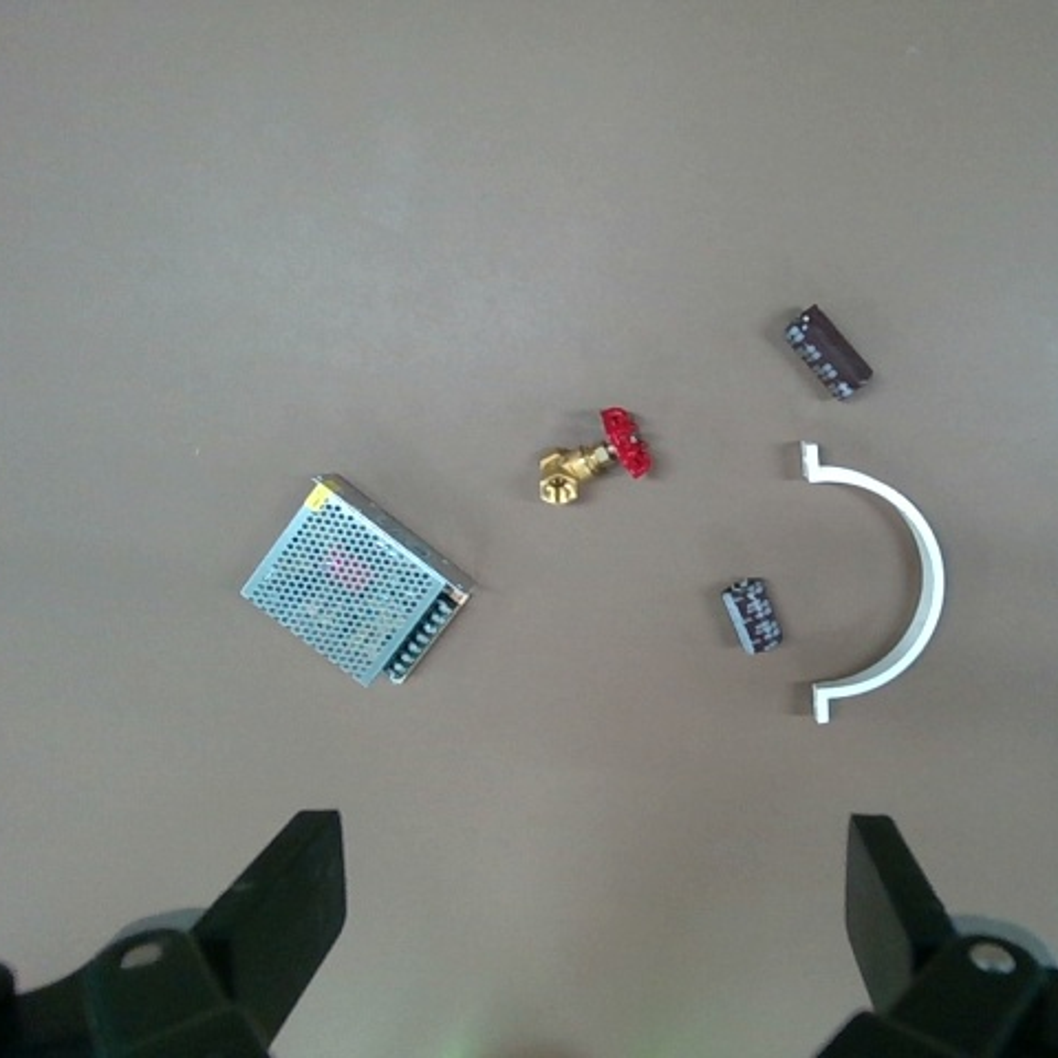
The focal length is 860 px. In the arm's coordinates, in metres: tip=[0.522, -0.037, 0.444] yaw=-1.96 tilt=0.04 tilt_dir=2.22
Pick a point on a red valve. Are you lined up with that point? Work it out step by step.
Red valve: pixel (620, 428)
Where the gripper would land: (648, 546)
Offset right in the image: about -0.016 m
Offset up in the image: about 0.083 m
Image right, in the arm's axes = (cos(yaw), sin(yaw)) = (cos(-1.96), sin(-1.96)) = (-0.379, -0.925)
Image up, in the arm's axes = (-sin(yaw), cos(yaw)) = (0.925, -0.379)
Move = offset right * image right + offset up * image up = -0.016 * (-0.379, -0.925) + 0.083 * (0.925, -0.379) = (0.083, -0.017) m
New position = tip + move = (0.522, -0.037) + (0.083, -0.017) = (0.605, -0.054) m
Distance to move = sqrt(0.083^2 + (-0.017)^2) = 0.085 m
Lined up (within 0.02 m)? 0.085 >= 0.02, so no
